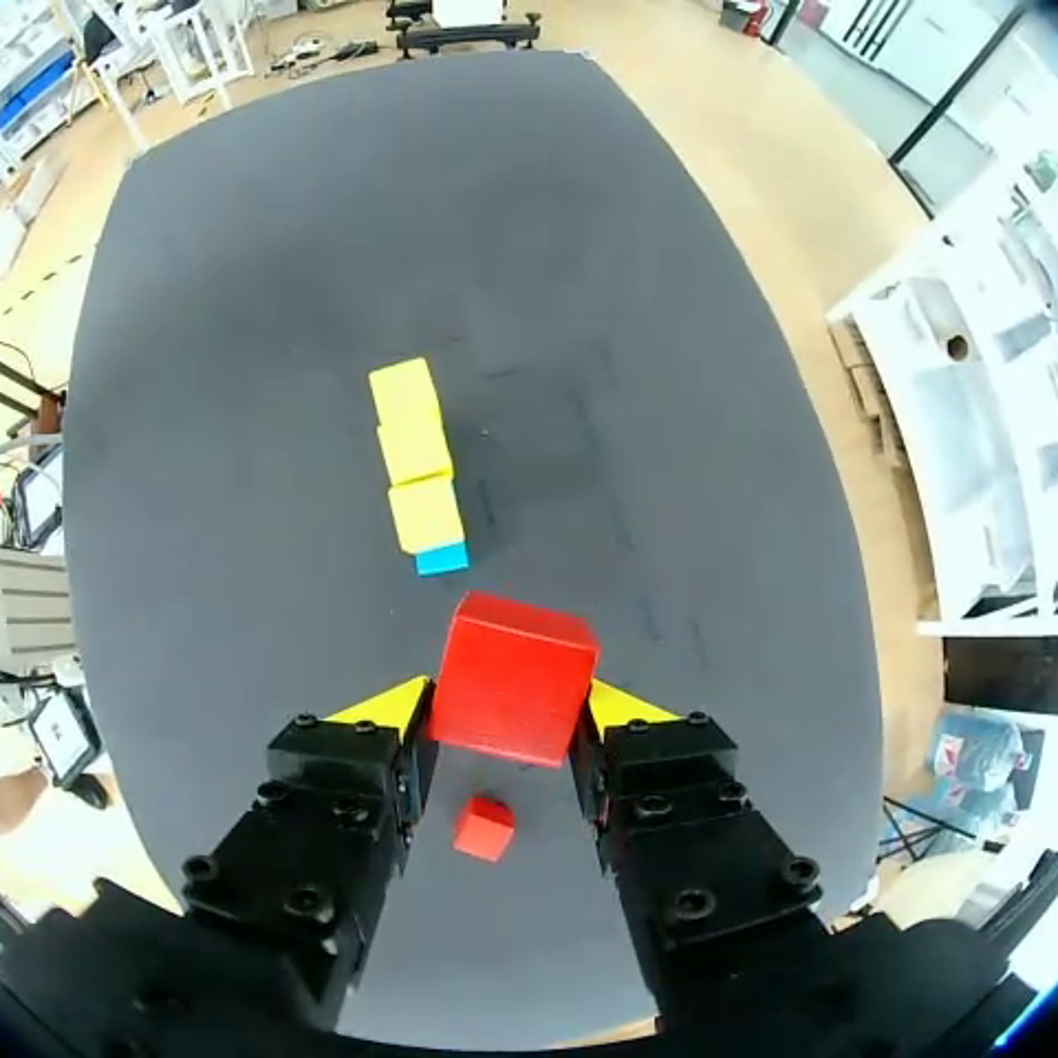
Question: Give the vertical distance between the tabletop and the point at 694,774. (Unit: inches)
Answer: Measured up from the tabletop, the point at 694,774 is at 9.1 inches.

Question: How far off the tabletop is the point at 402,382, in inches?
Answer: Relative to the tabletop, the height of the point at 402,382 is 3.5 inches.

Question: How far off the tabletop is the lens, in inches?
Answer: The camera is 11.9 inches above the tabletop.

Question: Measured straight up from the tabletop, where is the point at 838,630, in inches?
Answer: Measured up from the tabletop, the point at 838,630 is at 0.0 inches.

